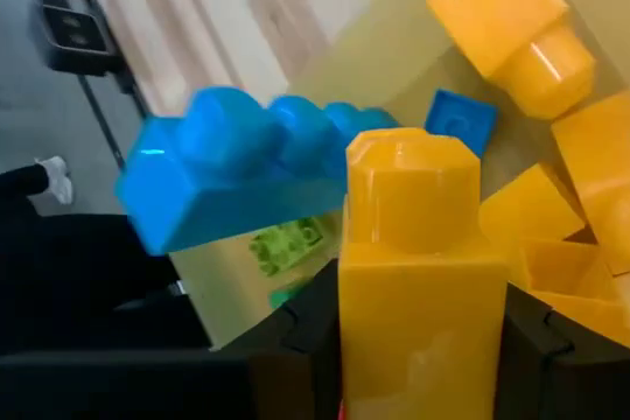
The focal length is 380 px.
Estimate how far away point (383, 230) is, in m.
0.07
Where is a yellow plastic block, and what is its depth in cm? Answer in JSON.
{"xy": [422, 272], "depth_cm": 6.9}
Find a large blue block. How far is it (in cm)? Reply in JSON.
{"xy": [236, 167], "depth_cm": 11.9}
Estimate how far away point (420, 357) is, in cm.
7.3
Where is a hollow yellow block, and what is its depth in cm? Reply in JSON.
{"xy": [518, 42], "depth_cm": 12.0}
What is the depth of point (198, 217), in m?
0.12
